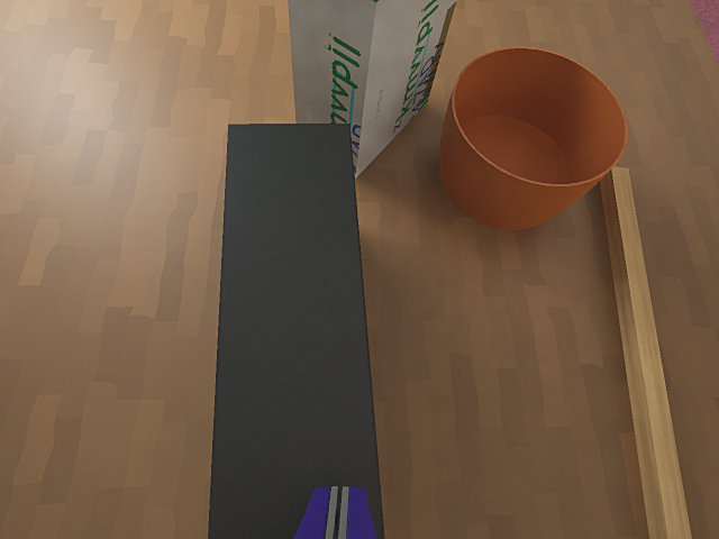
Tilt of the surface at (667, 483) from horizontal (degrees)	0 degrees
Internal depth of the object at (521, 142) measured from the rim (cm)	5 centimetres
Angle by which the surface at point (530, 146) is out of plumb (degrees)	90 degrees
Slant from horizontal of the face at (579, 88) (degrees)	88 degrees
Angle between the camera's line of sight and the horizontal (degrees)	66 degrees
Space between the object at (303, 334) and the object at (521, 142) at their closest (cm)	6 centimetres
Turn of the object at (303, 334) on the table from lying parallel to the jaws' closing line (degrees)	85 degrees
